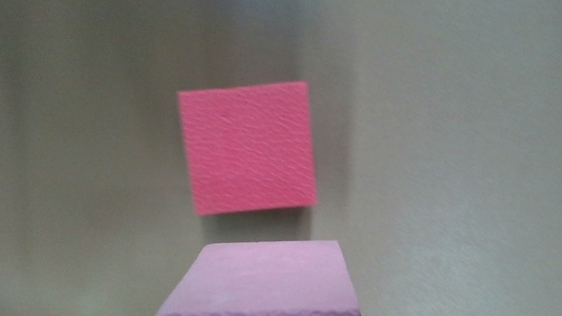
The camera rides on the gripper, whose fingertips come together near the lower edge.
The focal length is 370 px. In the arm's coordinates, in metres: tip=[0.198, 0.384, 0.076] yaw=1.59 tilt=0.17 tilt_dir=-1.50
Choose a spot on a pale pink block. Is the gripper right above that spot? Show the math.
Pale pink block: at (261, 313)
Where the gripper would land: (271, 315)
Error right in the image ≈ 0.009 m (measured in the arm's xy plane; from this camera angle, the point appears left of the landing spot)
Error up in the image ≈ 0.027 m
Image right, in the arm's axes = (cos(yaw), sin(yaw)) = (cos(1.59), sin(1.59)) = (-0.019, 1.000)
Image up, in the arm's axes = (-sin(yaw), cos(yaw)) = (-1.000, -0.019)
Move = error right · image right + error up · image up = 0.009 · (-0.019, 1.000) + 0.027 · (-1.000, -0.019) = (-0.027, 0.008) m
Goal = tip + move = (0.198, 0.384) + (-0.027, 0.008) = (0.171, 0.392) m
Length of the move = √((-0.027)² + 0.008²) = 0.028 m
Lined up (within 0.02 m)? 0.028 ≥ 0.02, so no
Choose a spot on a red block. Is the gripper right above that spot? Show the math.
Red block: at (247, 147)
Where the gripper would land: (271, 315)
Error right in the image ≈ -0.015 m
Error up in the image ≈ 0.074 m
Image right, in the arm's axes = (cos(yaw), sin(yaw)) = (cos(1.59), sin(1.59)) = (-0.019, 1.000)
Image up, in the arm's axes = (-sin(yaw), cos(yaw)) = (-1.000, -0.019)
Move = error right · image right + error up · image up = -0.015 · (-0.019, 1.000) + 0.074 · (-1.000, -0.019) = (-0.074, -0.016) m
Goal = tip + move = (0.198, 0.384) + (-0.074, -0.016) = (0.124, 0.368) m
Length of the move = √((-0.074)² + (-0.016)²) = 0.076 m
Lined up (within 0.02 m)? 0.076 ≥ 0.02, so no
